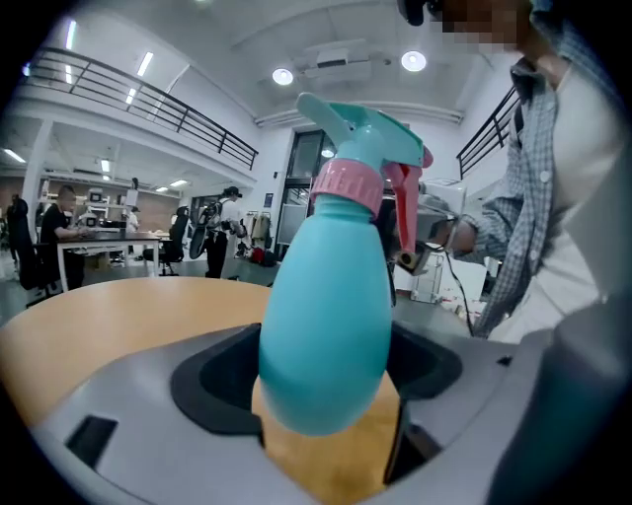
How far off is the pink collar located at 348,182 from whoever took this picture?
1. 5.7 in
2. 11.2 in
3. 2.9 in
3
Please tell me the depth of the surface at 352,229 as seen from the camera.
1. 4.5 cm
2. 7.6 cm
2
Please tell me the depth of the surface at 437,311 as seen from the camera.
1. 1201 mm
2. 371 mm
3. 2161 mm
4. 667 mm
3
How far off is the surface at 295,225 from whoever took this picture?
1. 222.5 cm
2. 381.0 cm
2
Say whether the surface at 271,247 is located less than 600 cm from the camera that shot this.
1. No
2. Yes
2
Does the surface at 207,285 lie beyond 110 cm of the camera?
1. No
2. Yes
1
